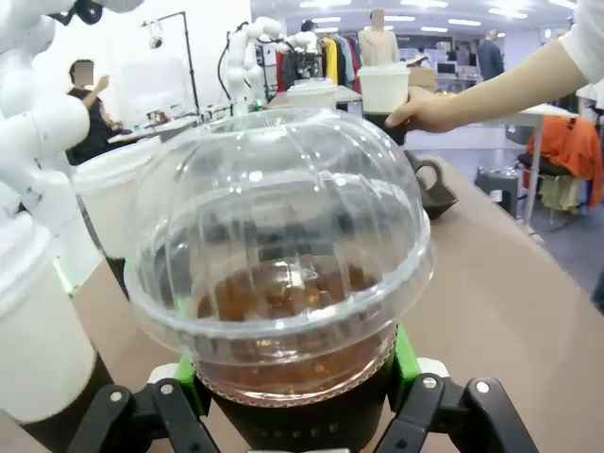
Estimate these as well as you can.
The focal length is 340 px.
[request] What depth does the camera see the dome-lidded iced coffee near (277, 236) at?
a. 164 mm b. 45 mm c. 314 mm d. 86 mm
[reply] d. 86 mm
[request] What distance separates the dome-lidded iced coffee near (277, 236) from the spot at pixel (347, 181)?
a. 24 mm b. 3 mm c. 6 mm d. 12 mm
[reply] a. 24 mm
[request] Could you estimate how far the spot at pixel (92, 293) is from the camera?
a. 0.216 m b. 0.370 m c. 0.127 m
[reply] b. 0.370 m
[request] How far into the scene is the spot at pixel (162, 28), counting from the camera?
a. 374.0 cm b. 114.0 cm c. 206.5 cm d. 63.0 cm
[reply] c. 206.5 cm
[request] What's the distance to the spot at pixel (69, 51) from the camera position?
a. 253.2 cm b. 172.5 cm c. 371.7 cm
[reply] a. 253.2 cm
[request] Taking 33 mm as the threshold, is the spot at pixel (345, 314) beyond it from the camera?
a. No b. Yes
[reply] b. Yes
